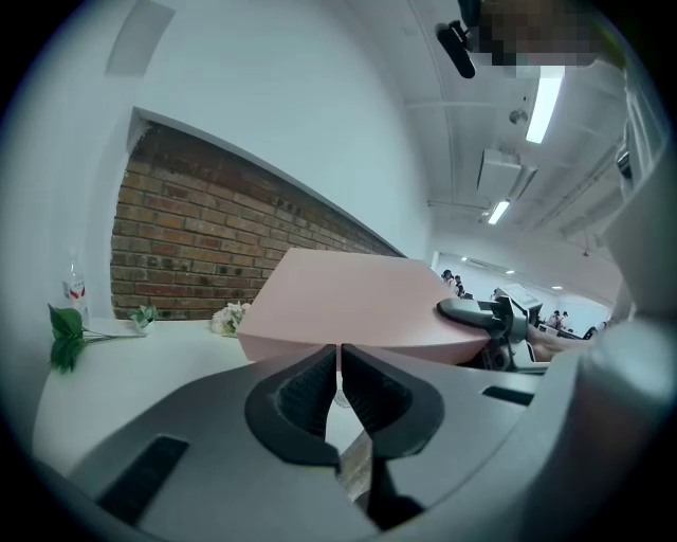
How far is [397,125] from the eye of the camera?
1.302 meters

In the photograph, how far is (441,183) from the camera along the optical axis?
9.029 feet

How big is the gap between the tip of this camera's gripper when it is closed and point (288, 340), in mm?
70

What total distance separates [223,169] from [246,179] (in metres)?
0.117

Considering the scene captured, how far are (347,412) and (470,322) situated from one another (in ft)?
1.229

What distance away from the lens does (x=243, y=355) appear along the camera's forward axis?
0.420 m

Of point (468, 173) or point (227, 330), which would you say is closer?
point (227, 330)

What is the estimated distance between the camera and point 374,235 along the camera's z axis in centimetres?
162.9

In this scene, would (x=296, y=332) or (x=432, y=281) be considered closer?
(x=296, y=332)

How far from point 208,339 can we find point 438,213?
504.3 centimetres

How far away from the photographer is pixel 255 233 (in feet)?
2.495

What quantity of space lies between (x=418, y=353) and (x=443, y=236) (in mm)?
4854

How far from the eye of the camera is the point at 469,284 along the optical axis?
4.152m

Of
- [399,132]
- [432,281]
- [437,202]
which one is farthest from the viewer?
[437,202]

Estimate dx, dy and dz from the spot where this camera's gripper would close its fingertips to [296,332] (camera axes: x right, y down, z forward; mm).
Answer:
(-50, 12, 47)

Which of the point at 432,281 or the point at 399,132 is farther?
the point at 399,132

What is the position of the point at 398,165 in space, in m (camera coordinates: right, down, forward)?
(0.674, -1.154, 1.532)

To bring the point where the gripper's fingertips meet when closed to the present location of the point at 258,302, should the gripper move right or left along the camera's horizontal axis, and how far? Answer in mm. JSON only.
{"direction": "left", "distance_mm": 106}

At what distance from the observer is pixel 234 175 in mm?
588

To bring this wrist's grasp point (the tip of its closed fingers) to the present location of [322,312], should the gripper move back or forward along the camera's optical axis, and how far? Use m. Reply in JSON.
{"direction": "forward", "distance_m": 0.076}

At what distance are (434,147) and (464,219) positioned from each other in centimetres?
252.4

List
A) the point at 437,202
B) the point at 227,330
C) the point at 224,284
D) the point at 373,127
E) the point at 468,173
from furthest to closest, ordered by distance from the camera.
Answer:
the point at 437,202 > the point at 468,173 > the point at 373,127 > the point at 224,284 > the point at 227,330

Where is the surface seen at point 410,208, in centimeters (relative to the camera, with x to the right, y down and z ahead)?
(110.0, -92.4, 218.8)

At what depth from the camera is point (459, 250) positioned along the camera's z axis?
378.7 centimetres

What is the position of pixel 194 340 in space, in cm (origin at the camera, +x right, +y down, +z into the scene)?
(-44.4, 22.0, 37.5)

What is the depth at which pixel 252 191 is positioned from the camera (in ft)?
2.226

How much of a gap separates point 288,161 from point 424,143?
2502mm
